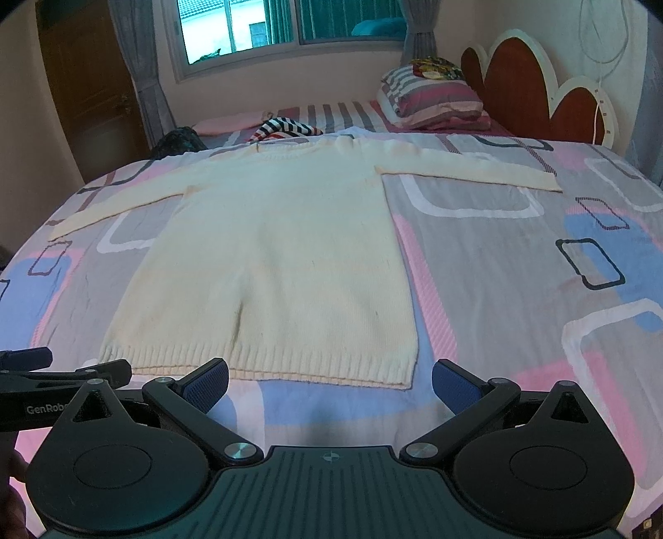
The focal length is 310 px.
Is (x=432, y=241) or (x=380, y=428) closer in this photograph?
(x=380, y=428)

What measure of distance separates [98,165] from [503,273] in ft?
9.516

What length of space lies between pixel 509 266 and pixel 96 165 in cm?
292.1

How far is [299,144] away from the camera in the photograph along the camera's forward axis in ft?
2.143

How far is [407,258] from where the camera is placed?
0.375m

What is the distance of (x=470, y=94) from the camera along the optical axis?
1.252 meters

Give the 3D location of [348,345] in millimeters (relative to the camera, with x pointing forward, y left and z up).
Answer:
(294, -16, -55)

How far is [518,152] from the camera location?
1.964 feet

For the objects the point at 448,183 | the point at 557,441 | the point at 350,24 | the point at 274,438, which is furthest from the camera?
the point at 350,24

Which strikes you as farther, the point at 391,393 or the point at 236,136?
the point at 236,136

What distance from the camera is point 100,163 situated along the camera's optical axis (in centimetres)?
192.2

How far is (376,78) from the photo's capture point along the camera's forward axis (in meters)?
1.765

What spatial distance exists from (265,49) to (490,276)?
214.3 cm

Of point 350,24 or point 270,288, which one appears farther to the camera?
point 350,24

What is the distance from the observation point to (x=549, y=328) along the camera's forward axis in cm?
28.6

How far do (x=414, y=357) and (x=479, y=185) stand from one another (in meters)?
0.382

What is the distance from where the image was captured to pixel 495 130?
133.4cm

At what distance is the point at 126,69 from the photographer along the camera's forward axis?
1.425 m

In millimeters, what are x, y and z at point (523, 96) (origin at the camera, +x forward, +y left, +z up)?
(1117, -970, 972)

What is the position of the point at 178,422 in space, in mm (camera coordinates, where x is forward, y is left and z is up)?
(67, 39, -34)

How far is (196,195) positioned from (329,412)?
1.552 ft

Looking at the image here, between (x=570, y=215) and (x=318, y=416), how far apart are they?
0.537m

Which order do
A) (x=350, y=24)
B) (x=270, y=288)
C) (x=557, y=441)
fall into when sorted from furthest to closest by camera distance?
(x=350, y=24), (x=270, y=288), (x=557, y=441)
